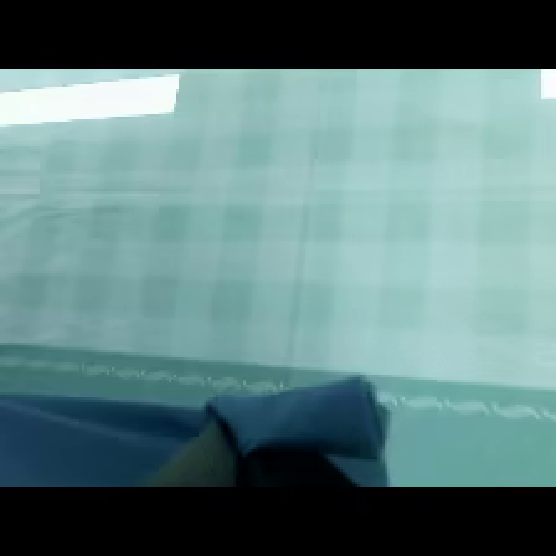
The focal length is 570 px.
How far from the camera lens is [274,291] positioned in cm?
51.9

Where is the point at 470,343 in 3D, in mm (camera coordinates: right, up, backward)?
(183, -28, -455)

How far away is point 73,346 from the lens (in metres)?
0.58

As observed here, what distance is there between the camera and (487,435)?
0.43 metres

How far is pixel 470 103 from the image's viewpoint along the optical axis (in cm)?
50.3

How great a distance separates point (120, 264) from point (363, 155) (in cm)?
26.2

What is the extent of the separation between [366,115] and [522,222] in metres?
0.18

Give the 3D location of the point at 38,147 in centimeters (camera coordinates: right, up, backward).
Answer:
(-23.5, 18.7, -65.9)

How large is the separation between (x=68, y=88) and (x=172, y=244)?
250mm

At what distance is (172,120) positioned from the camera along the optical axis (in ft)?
2.00

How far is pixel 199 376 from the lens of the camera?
0.53m

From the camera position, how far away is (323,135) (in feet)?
1.80

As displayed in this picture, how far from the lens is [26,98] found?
0.68 m

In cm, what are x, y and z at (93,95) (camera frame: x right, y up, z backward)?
(-16.7, 24.1, -64.2)

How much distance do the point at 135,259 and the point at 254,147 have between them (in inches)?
6.48

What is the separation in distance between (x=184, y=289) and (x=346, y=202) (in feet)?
0.56

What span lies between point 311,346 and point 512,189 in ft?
0.69

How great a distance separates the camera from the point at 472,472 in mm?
432
